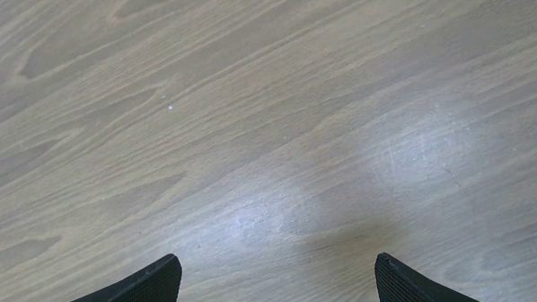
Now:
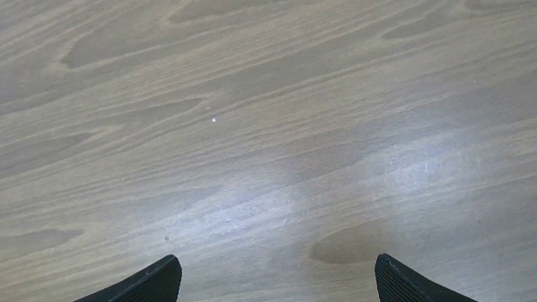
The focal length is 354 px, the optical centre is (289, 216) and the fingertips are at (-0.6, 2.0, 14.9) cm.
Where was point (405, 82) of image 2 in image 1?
[353, 38]
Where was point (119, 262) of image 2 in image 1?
[98, 262]
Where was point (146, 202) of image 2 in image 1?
[116, 200]
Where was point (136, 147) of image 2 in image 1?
[100, 147]
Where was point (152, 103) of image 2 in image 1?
[110, 101]
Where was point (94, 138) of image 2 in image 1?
[60, 144]
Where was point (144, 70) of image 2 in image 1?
[98, 69]
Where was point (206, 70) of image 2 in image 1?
[157, 59]
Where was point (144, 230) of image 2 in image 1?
[117, 228]
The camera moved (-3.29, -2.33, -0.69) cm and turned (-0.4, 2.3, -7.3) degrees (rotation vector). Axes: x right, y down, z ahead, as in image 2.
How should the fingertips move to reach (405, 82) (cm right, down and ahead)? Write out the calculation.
In image 1: (353, 38)
Lens distortion: small
Without the rotation = (353, 38) rotated by (0.4, -2.3, 7.3) degrees = (361, 45)
Shift in x = 361 − 405 = -44 px
Pixels from centre = 361 − 289 = 72 px
Depth = (focal length × move right − pixels from centre × move ahead) ÷ shift = (354 × (-3.29) − 72 × (-0.69)) ÷ (-44) = (-1164.66 − (-49.68)) ÷ (-44) = -1114.98 ÷ (-44) = 25.3 cm
Right of the camera ≈ 8.3 cm
Down from the camera ≈ -9.7 cm
Offset = (right, down, depth) − fingertips = (8.3, -9.7, 25.3) − (-0.6, 2.0, 14.9) = (8.9, -11.7, 10.4) cm
If I closed now, would that point be between the fingertips? no
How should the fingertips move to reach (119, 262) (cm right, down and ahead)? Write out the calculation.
In image 1: (98, 262)
Lens distortion: small
Without the rotation = (98, 262) rotated by (0.4, -2.3, 7.3) degrees = (75, 234)
Shift in x = 75 − 119 = -44 px
Pixels from centre = 75 − 289 = -214 px
Depth = (focal length × move right − pixels from centre × move ahead) ÷ shift = (354 × (-3.29) − (-214) × (-0.69)) ÷ (-44) = (-1164.66 − 147.66) ÷ (-44) = -1312.32 ÷ (-44) = 29.8 cm
Right of the camera ≈ -14.5 cm
Down from the camera ≈ 3.8 cm
Offset = (right, down, depth) − fingertips = (-14.5, 3.8, 29.8) − (-0.6, 2.0, 14.9) = (-13.9, 1.8, 14.9) cm
If I closed now, would that point be between the fingertips? no
